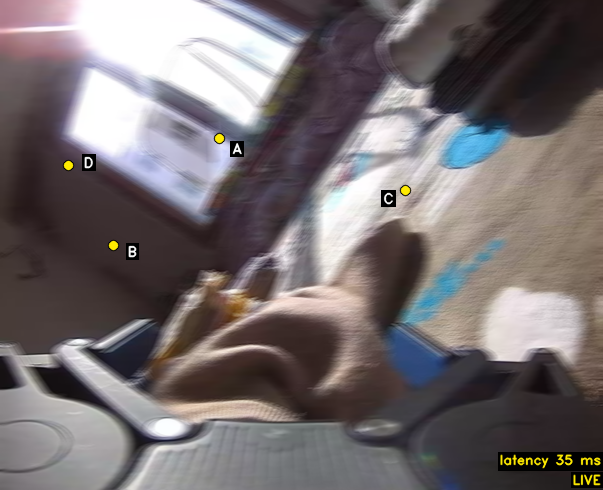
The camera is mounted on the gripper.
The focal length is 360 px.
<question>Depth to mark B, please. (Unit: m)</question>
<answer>2.44 m.</answer>
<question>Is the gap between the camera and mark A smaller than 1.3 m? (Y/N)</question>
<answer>N.</answer>
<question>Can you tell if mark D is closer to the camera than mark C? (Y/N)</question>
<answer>N.</answer>
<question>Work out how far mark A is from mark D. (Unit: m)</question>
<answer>1.25 m.</answer>
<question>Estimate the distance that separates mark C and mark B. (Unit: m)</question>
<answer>2.51 m.</answer>
